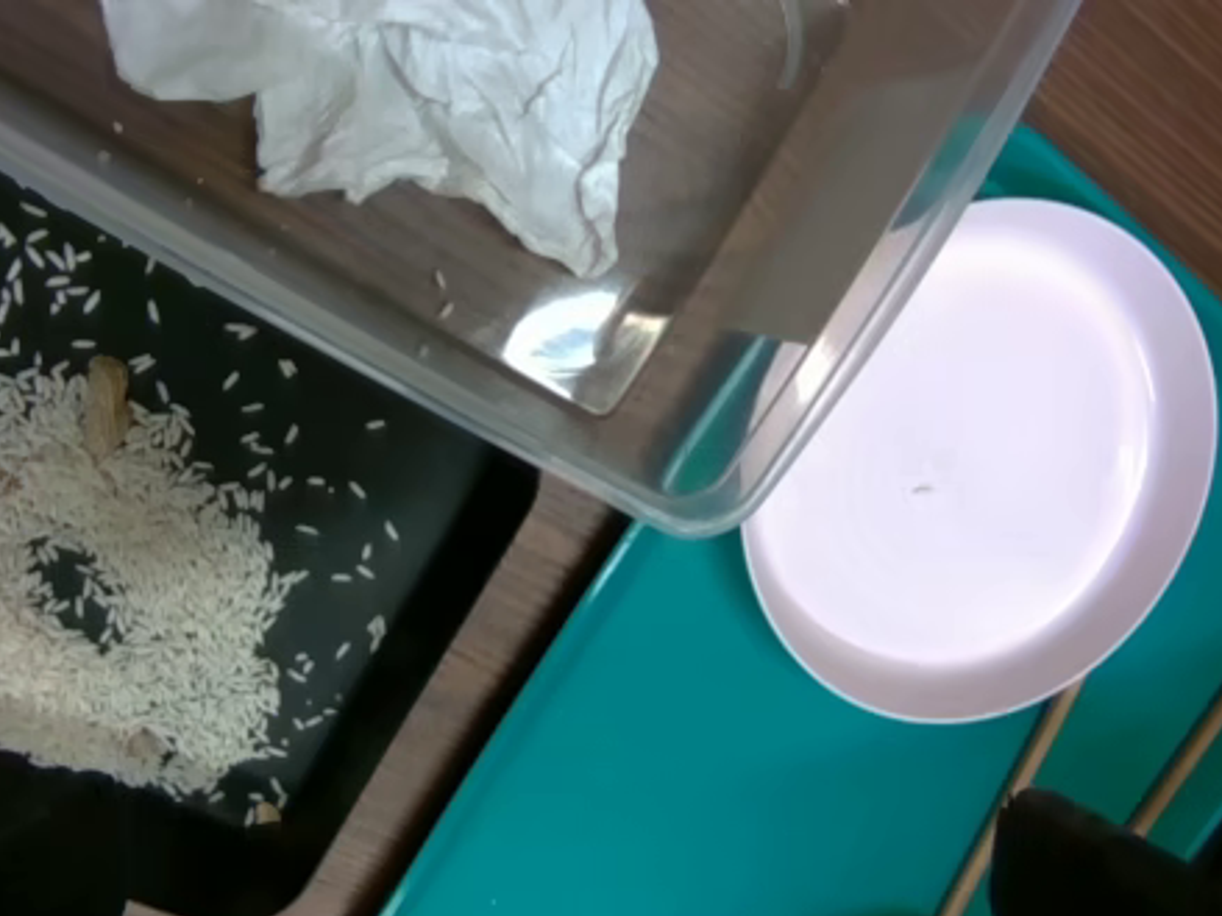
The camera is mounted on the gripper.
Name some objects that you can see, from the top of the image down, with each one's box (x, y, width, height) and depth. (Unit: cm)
1. white tissue: [103, 0, 554, 276], 26.9 cm
2. white plate: [743, 200, 473, 521], 34.0 cm

